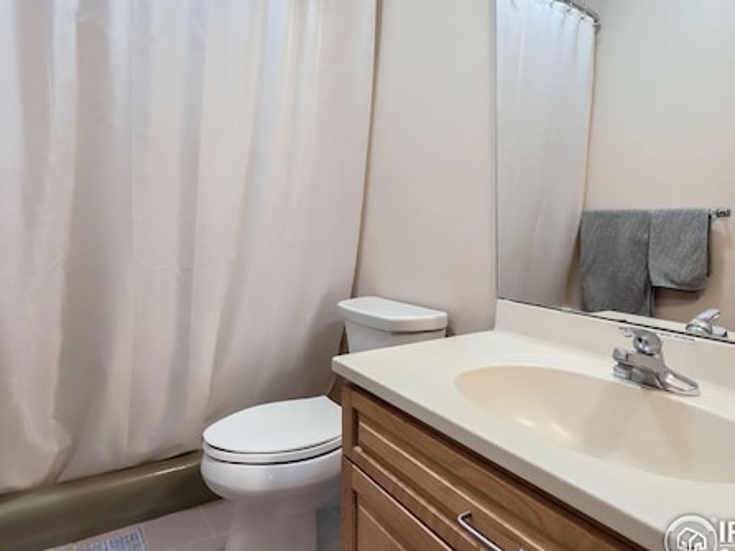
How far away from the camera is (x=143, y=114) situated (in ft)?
4.37

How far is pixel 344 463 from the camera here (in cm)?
98

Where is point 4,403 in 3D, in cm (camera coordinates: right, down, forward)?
(-104, 36, 126)

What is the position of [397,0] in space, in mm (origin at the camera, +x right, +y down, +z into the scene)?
(108, -1038, 1656)

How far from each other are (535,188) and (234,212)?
3.15ft

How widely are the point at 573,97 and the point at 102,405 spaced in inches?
64.8

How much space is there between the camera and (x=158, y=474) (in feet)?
5.23

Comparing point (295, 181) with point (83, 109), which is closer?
point (83, 109)

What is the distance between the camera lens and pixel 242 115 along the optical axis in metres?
1.50

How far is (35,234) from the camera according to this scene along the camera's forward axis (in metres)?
1.22

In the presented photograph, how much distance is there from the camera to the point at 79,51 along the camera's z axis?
1230 mm

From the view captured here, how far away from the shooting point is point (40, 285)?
1247 mm

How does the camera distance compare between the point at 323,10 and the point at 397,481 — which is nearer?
the point at 397,481

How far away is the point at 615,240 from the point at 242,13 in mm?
1331

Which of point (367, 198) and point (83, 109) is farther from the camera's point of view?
point (367, 198)

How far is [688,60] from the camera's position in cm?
95

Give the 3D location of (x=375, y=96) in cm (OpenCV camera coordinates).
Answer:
(3, -72, 179)

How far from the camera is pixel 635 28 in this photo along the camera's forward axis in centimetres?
103

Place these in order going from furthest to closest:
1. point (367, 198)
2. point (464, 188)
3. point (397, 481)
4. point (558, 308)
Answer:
point (367, 198) > point (464, 188) > point (558, 308) > point (397, 481)

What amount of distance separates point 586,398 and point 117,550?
57.6 inches

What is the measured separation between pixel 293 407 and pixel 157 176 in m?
0.86

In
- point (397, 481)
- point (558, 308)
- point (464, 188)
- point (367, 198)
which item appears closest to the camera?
point (397, 481)

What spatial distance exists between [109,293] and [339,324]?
2.86 ft
